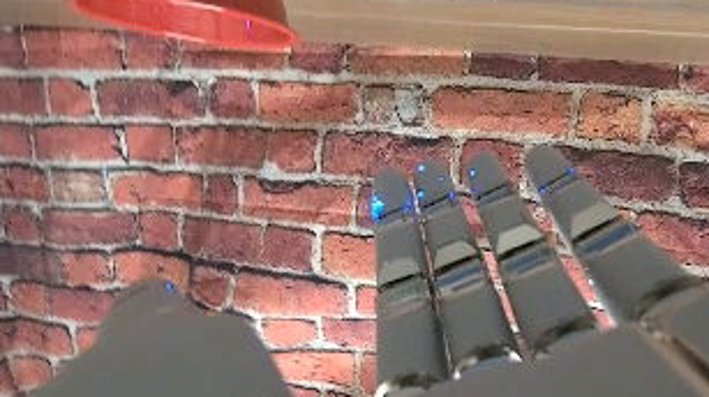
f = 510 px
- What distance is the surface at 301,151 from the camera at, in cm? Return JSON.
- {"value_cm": 78.5}
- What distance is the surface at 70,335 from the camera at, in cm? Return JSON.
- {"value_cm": 101.9}
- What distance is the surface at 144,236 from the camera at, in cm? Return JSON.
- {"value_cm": 94.5}
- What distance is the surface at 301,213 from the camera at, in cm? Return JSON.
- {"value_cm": 77.6}
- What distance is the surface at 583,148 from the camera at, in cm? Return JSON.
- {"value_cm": 66.7}
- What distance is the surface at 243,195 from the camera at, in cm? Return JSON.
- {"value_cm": 82.4}
